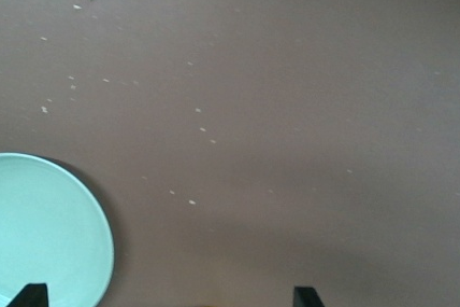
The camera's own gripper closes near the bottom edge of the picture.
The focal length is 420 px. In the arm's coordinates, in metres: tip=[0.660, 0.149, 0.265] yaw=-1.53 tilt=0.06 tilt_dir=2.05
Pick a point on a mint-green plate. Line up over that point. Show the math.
Mint-green plate: at (12, 222)
Spot straight below the gripper: (204, 165)
Offset right in the image ≈ -0.207 m
Offset up in the image ≈ -0.062 m
Image right, in the arm's axes = (cos(yaw), sin(yaw)) = (cos(-1.53), sin(-1.53)) = (0.041, -0.999)
Image up, in the arm's axes = (-sin(yaw), cos(yaw)) = (0.999, 0.041)
Move = offset right × image right + offset up × image up = -0.207 × (0.041, -0.999) + (-0.062) × (0.999, 0.041) = (-0.070, 0.204) m
Goal = tip + move = (0.660, 0.149) + (-0.070, 0.204) = (0.590, 0.353) m
Length of the move = √((-0.070)² + 0.204²) = 0.216 m
Lined up before moving (within 0.02 m)? 0.216 ≥ 0.02, so no
